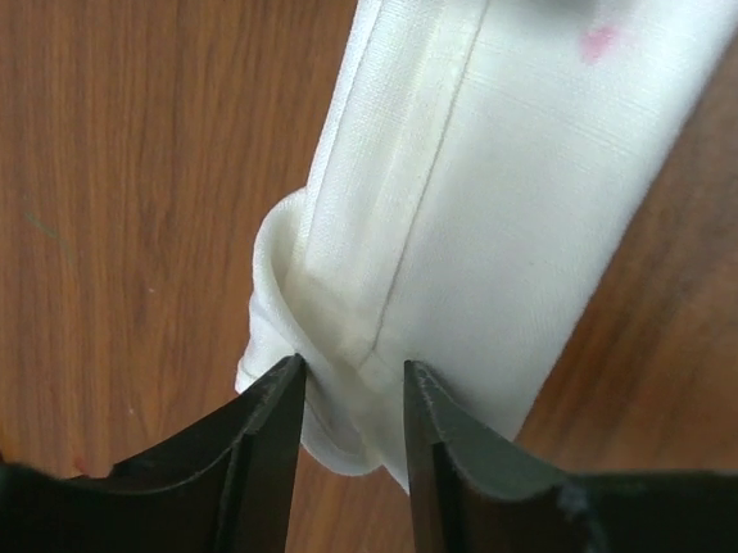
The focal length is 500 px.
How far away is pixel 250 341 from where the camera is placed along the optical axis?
162 millimetres

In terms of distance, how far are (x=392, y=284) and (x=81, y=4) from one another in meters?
0.16

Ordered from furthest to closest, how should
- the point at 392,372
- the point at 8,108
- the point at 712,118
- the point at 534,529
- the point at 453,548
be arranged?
the point at 8,108, the point at 392,372, the point at 712,118, the point at 453,548, the point at 534,529

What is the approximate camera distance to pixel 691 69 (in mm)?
108

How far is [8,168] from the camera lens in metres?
0.23

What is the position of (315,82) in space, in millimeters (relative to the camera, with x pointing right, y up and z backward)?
(-17, 60, -156)

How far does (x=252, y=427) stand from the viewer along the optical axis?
0.299 feet

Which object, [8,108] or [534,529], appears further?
[8,108]

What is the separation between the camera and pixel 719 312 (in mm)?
123

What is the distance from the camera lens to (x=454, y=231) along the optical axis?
135 mm

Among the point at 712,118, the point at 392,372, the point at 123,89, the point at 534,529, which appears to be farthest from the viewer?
the point at 123,89

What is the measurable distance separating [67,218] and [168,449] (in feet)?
0.59

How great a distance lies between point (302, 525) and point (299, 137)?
0.499 ft

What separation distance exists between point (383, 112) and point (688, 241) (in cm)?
8.5

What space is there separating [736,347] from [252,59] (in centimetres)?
16.3

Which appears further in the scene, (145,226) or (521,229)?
(145,226)

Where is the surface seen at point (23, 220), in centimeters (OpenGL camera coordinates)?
(-15.9, 2.6, -23.3)

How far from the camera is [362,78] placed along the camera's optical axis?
135mm

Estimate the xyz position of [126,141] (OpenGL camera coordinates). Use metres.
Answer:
(-0.094, 0.052, -0.195)

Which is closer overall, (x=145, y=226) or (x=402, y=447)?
(x=402, y=447)

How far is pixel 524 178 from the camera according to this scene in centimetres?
12.5

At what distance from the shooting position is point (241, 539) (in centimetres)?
7.9

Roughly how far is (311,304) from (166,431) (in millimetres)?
120
